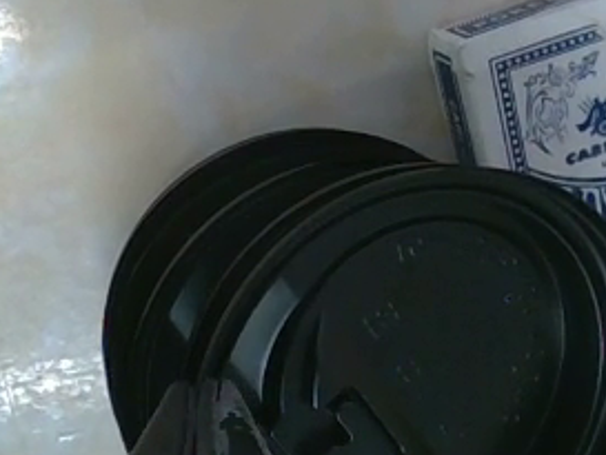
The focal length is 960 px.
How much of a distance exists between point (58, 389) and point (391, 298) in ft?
0.324

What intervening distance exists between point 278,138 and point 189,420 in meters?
0.104

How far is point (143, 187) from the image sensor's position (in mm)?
218

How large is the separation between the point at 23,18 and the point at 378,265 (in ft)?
0.305

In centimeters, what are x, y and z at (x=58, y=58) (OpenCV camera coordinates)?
(-5.3, -3.6, 20.5)

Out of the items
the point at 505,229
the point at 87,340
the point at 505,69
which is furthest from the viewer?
the point at 87,340

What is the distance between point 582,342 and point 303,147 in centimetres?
7.2

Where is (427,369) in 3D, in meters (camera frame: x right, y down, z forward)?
(0.022, 0.026, 0.178)

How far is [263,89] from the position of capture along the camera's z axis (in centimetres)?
21.6

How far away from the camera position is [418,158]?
218mm

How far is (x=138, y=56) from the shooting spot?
0.208 m

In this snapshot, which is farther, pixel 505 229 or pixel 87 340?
pixel 87 340

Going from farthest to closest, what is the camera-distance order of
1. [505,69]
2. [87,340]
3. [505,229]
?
[87,340]
[505,69]
[505,229]

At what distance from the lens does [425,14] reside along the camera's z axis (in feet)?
0.714

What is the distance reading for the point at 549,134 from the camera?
0.696 feet

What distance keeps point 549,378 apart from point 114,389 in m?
0.091

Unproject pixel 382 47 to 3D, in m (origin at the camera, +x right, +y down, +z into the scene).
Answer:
(0.017, -0.040, 0.218)

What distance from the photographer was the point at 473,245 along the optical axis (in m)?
0.178

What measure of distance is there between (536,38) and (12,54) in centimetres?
11.0

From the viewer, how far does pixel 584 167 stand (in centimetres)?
21.6

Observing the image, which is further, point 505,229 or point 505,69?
point 505,69

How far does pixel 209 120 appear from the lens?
21.6cm
